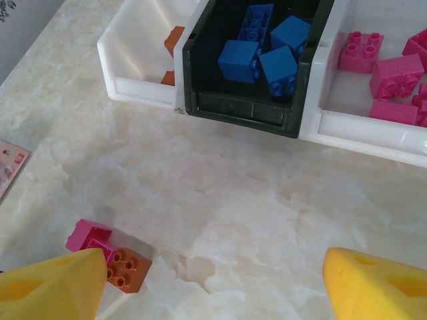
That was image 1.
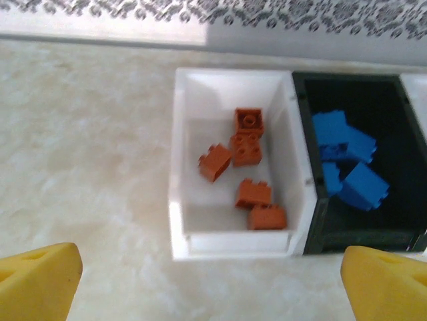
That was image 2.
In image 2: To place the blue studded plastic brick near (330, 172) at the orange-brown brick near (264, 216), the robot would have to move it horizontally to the left in the image.
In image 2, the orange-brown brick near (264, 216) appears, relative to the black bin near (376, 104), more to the left.
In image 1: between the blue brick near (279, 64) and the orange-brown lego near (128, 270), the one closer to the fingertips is the orange-brown lego.
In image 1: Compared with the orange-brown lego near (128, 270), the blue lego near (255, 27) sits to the right in the photo.
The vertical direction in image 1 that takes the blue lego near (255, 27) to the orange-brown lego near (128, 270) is down.
